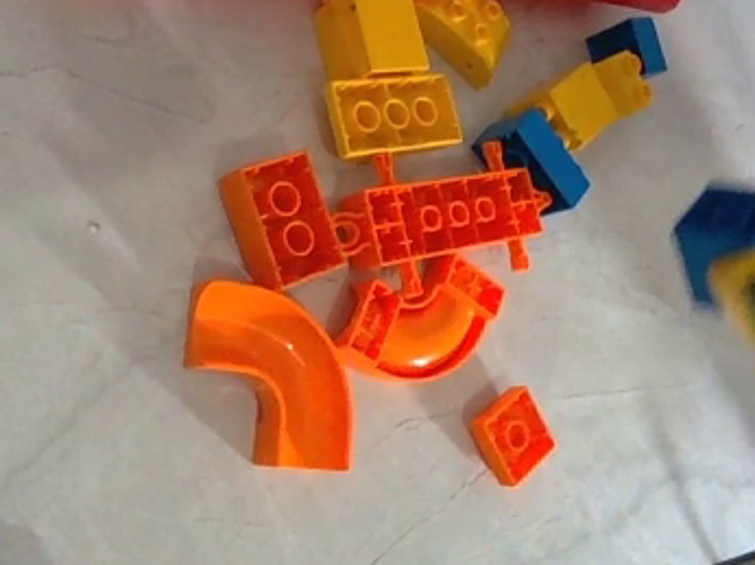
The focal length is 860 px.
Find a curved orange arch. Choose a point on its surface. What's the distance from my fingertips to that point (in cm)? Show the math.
Where the fingertips would meet: pixel (330, 521), depth ≈ 9.3 cm
Curved orange arch: pixel (256, 334), depth ≈ 31.6 cm
Ahead = object depth − fingertip depth = 31.6 − 9.3 = 22.3 cm
Right of the fingertips ≈ -2.5 cm
Down from the fingertips ≈ 1.6 cm
Straight-line distance = √(ahead² + right² + down²) = √(22.3² + (-2.5)² + 1.6²) = 22.5 cm
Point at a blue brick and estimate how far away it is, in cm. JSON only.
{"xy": [732, 221], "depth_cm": 31.4}
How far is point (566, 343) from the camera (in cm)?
41.9
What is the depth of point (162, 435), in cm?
30.3
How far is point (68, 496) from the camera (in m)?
0.282
